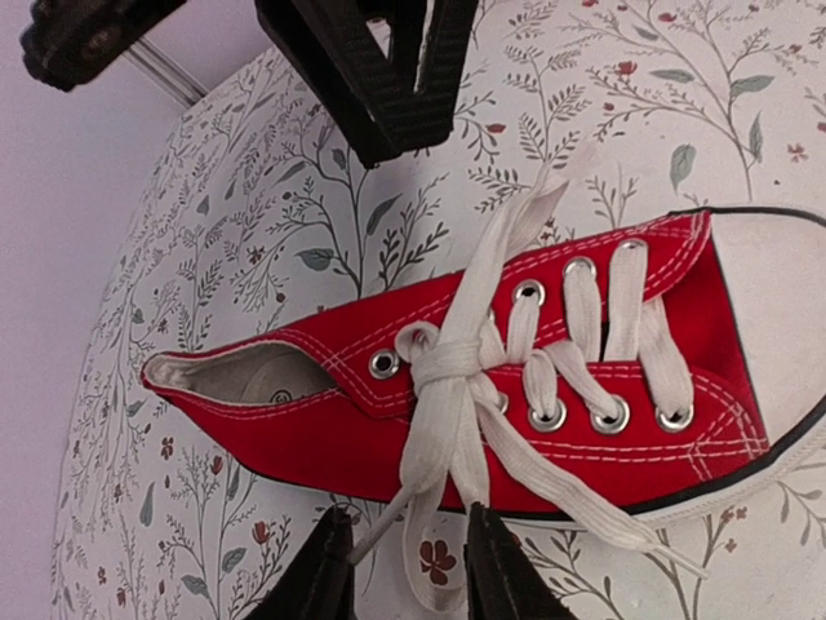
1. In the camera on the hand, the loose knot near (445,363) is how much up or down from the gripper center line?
Up 28 mm
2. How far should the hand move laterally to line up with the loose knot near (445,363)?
Right 9 mm
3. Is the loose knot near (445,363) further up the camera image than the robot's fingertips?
Yes
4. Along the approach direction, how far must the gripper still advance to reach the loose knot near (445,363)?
28 mm
